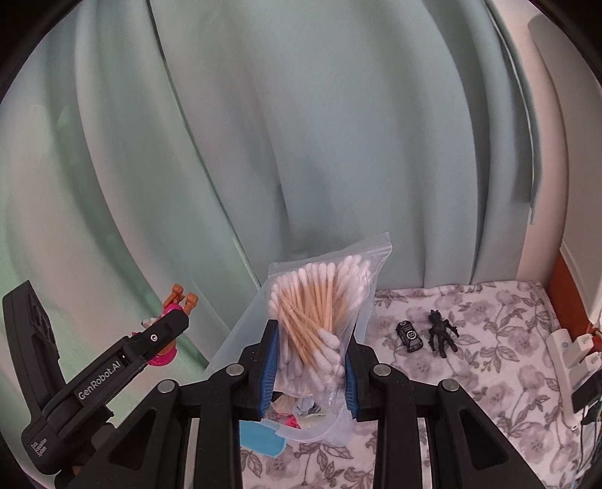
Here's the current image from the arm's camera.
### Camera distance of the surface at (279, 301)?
123 millimeters

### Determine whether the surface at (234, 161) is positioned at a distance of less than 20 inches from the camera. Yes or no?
yes

